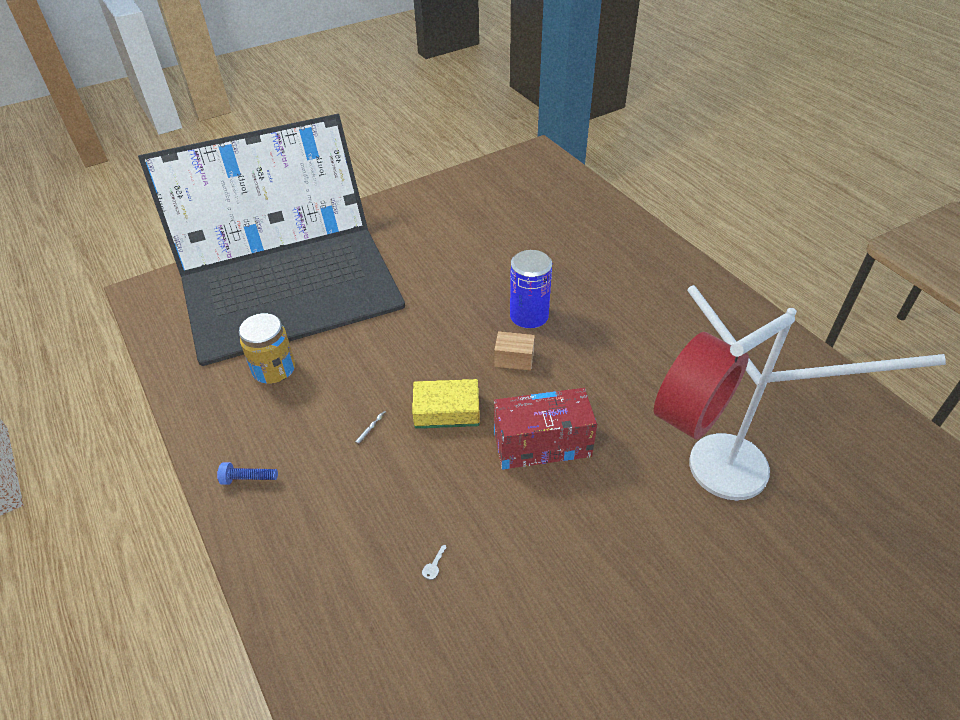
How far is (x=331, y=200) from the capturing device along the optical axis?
1353 millimetres

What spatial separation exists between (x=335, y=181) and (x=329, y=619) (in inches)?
31.84

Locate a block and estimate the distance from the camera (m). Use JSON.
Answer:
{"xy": [514, 350], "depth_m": 1.125}

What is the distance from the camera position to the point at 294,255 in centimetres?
133.8

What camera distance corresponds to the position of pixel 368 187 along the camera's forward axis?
3.053m

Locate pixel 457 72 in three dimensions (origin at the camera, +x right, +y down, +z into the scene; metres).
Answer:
(-0.119, -1.514, 3.780)

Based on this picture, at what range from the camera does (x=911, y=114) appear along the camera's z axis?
11.136ft

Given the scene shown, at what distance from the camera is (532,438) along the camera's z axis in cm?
97.4

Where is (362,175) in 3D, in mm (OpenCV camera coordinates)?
(-511, -802, 3118)

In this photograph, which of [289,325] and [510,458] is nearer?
[510,458]

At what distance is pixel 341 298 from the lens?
125.5 cm

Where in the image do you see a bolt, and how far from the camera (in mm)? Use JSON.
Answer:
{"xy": [244, 473], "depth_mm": 996}

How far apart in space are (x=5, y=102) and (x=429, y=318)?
3.525m

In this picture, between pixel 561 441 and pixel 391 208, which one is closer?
pixel 561 441

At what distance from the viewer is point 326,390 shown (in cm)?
112.5

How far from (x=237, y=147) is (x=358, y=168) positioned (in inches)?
76.57

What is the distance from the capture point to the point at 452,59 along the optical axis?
388.7 centimetres

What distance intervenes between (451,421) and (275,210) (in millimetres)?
563
